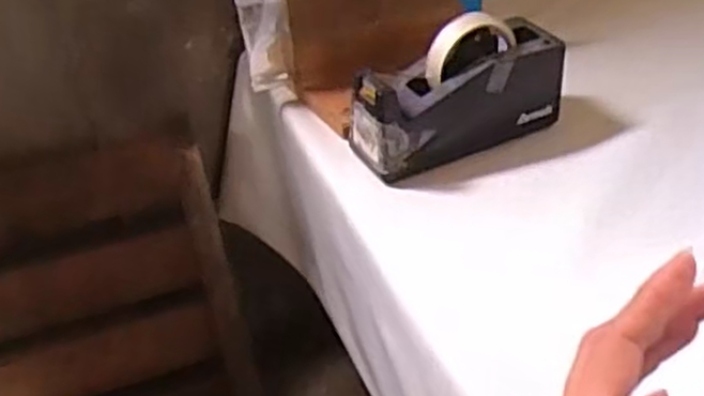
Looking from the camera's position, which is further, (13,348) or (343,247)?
(13,348)

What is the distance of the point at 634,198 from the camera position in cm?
68.6

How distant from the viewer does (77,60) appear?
100.6cm

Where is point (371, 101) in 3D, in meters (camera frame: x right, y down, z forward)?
(0.017, -0.086, 0.696)

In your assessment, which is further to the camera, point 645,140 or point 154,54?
point 154,54

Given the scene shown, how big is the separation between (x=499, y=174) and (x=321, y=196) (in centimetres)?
16.9

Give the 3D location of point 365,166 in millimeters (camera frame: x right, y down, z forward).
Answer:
(12, -30, 740)

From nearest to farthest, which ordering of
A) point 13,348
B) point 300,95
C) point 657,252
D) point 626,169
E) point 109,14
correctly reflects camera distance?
point 657,252
point 626,169
point 300,95
point 109,14
point 13,348

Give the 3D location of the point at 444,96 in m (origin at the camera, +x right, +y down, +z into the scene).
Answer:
(0.083, -0.091, 0.707)

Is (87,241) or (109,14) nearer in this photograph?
(109,14)

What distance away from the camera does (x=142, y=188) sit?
1.096 metres

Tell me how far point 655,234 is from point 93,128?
0.704 m

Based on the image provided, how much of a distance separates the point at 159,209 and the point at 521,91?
0.585 meters

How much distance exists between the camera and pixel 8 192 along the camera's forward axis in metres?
0.994

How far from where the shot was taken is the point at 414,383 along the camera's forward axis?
632 millimetres

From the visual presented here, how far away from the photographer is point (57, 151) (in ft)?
3.335

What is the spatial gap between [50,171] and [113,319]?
0.240 m

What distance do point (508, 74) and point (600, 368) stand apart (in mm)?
495

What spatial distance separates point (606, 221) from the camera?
2.200ft

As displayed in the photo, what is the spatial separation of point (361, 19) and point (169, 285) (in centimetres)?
51.8

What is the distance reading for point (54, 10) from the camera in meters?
0.969

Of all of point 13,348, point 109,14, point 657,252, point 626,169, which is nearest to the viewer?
point 657,252

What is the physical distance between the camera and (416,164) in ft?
2.367
